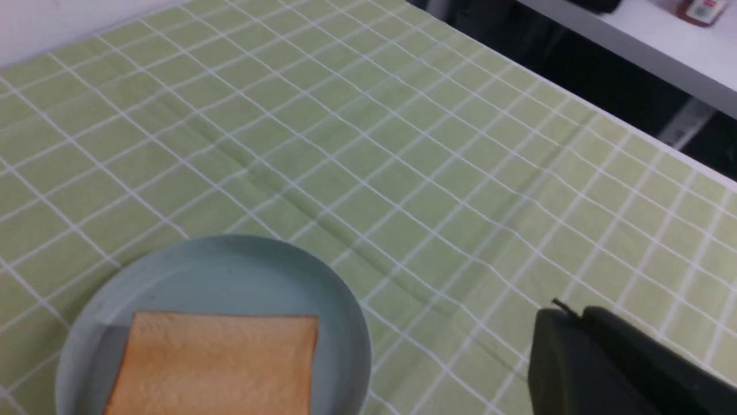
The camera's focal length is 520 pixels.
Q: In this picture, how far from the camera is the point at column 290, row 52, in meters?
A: Roughly 0.620 meters.
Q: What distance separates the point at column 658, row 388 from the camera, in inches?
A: Roughly 3.4 inches.
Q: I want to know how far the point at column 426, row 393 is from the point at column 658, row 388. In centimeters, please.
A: Roughly 31.6 centimeters.
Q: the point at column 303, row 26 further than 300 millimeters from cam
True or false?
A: True.
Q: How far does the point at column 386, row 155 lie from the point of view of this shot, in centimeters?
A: Roughly 53.8 centimeters.
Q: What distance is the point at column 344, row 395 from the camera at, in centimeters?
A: Roughly 36.0 centimeters.
